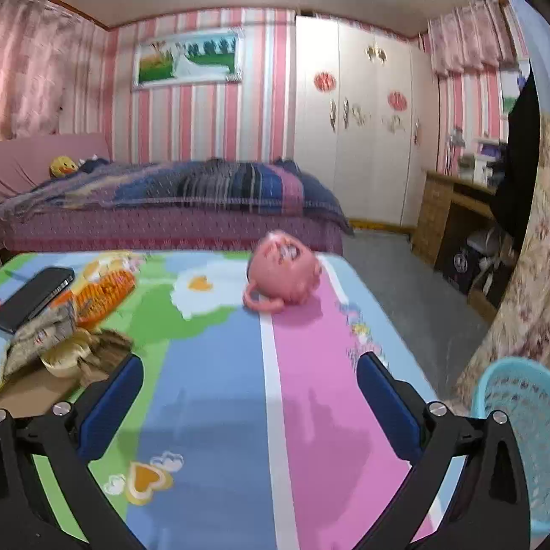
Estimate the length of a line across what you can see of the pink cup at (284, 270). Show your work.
Physical size ≈ 9.8 cm
Edges: (266, 313), (298, 239)
Size in the image = sqrt((298 - 266)^2 + (313 - 239)^2) = 81 px
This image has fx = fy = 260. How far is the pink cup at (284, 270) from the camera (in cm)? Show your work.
Depth = focal length * physical size / size in the image = 260 * 9.8 / 81 = 31.5 cm
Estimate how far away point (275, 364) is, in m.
0.23
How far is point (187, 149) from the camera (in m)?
2.71
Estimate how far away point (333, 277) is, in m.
0.38
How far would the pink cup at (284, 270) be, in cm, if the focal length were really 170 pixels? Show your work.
Depth = focal length * physical size / size in the image = 170 * 9.8 / 81 = 20.6 cm
